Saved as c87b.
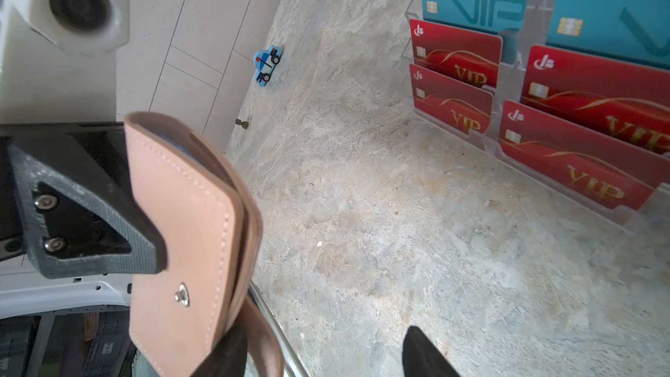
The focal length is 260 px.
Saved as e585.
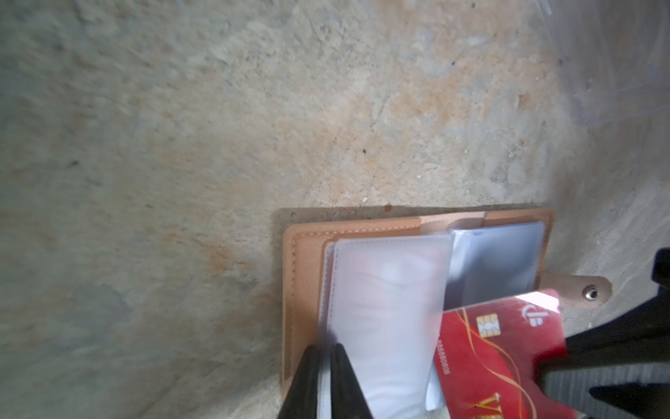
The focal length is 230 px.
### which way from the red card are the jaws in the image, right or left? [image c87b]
left

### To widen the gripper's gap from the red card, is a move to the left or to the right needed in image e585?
left

